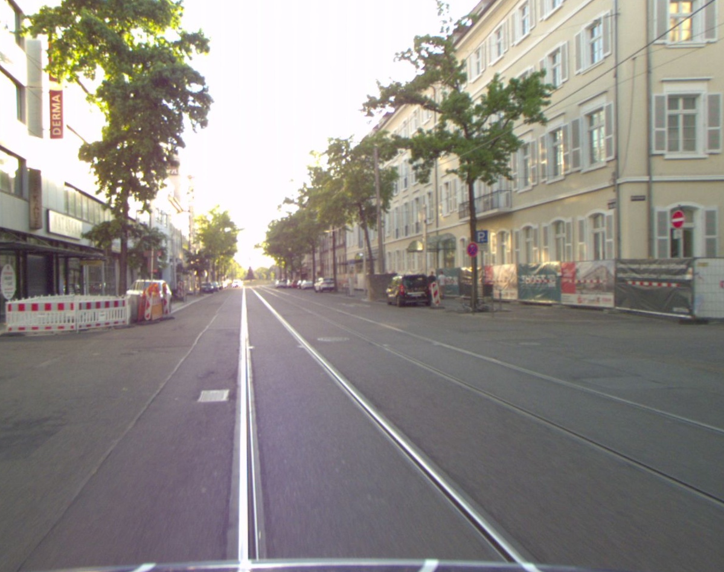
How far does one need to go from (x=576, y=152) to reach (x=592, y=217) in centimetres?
283

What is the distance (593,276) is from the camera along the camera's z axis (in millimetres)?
23605

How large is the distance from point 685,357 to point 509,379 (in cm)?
463

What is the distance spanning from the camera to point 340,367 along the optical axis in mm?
10557

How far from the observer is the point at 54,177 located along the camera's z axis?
23272 mm

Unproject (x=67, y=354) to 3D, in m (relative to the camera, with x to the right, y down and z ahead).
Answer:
(-7.02, 1.64, 11.85)

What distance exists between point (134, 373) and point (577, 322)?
15.3 meters

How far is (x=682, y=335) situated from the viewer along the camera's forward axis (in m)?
16.2

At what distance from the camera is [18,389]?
26.4ft

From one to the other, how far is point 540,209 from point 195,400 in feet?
78.3

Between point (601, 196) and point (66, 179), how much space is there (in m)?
23.8

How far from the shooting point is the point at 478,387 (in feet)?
29.3

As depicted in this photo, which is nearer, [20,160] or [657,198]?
[20,160]

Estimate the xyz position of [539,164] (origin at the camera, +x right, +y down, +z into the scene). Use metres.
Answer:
(7.82, -5.68, 28.21)

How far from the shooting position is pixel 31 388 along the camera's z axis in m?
8.25

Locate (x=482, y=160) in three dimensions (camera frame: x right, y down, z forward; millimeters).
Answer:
(4157, -4705, 22149)

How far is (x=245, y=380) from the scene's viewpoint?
29.4 ft

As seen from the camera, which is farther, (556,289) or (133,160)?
(556,289)

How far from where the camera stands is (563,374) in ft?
33.3

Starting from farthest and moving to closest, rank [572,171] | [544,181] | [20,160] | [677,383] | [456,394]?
[544,181] → [572,171] → [20,160] → [677,383] → [456,394]

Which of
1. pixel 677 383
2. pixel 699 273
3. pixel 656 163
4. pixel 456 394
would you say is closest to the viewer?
pixel 456 394

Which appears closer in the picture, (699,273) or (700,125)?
(699,273)

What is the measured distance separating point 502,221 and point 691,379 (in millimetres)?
22663
